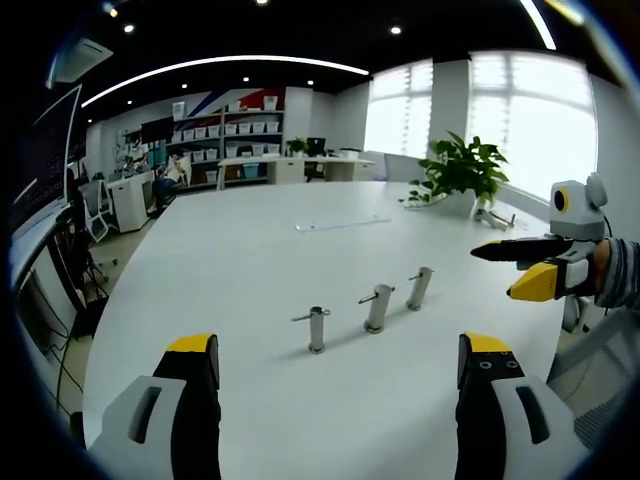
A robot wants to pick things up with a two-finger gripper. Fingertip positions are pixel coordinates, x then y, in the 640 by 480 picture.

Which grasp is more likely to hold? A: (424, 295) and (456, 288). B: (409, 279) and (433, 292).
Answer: B

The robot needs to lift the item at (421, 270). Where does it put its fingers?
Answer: [[404, 287], [435, 286]]

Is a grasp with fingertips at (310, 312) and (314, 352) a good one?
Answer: Yes

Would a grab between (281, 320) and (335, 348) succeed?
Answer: Yes

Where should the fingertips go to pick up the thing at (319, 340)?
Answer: [[281, 329], [341, 335]]

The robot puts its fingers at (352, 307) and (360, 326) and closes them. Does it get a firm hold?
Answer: Yes

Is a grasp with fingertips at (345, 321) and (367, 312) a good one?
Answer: No

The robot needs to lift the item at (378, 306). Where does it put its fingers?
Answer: [[360, 296], [387, 324]]

